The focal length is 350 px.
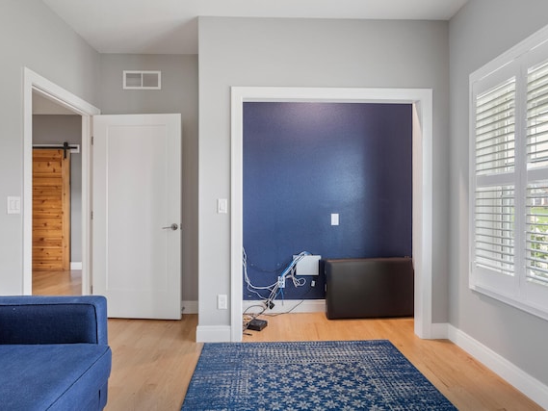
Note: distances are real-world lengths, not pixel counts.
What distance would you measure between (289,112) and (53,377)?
3128 millimetres

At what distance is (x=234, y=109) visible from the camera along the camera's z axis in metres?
2.91

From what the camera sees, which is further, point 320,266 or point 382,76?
point 320,266

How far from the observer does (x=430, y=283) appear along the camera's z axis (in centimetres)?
298

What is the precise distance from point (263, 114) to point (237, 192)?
1263mm

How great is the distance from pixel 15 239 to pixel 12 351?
1.10 m

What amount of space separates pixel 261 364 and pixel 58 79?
275 centimetres

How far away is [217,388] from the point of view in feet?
7.05

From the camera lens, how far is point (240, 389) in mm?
2136

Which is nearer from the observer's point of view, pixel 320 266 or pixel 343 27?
pixel 343 27

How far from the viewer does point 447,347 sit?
109 inches

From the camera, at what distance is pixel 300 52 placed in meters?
2.96

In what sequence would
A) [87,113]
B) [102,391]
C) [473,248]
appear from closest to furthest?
[102,391] < [473,248] < [87,113]

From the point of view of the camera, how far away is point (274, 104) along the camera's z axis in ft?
12.4

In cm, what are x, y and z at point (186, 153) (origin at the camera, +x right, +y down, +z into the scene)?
(-90, -54, 369)

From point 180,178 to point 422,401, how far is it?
2665 mm

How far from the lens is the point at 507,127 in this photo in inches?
88.3

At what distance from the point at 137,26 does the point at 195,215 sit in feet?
5.90

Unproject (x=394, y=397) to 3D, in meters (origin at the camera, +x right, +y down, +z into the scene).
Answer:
(0.69, 1.10, 2.03)

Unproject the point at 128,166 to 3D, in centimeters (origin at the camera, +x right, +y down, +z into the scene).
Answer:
(-142, -38, 349)

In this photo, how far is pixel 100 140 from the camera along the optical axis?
3.51 meters

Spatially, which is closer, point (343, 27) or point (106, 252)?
point (343, 27)

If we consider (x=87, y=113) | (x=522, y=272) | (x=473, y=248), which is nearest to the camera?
(x=522, y=272)
